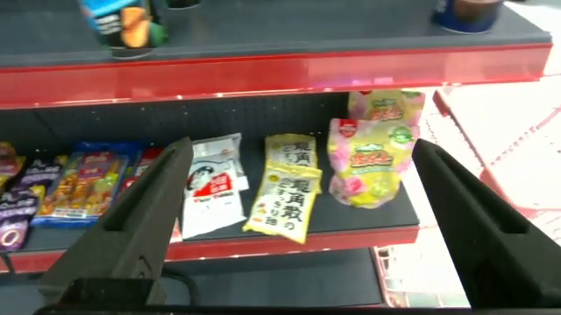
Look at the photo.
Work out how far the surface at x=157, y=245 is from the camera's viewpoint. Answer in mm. 91 millimetres
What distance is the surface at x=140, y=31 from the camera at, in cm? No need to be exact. 28 centimetres
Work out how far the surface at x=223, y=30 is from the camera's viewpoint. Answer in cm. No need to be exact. 33 centimetres
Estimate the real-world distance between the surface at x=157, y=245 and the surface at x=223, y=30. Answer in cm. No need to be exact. 30 centimetres
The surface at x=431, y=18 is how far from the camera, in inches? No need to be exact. 13 inches
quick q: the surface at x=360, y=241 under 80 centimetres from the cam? yep
